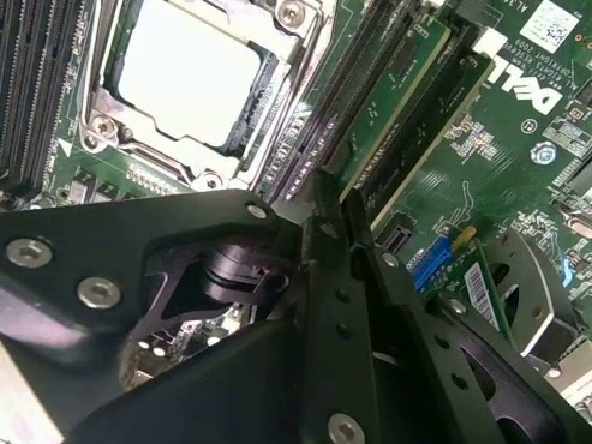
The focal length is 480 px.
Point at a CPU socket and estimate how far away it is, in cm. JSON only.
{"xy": [208, 45], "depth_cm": 15.7}
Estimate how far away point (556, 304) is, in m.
0.124
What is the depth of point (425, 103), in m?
0.157
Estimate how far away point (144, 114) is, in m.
0.174
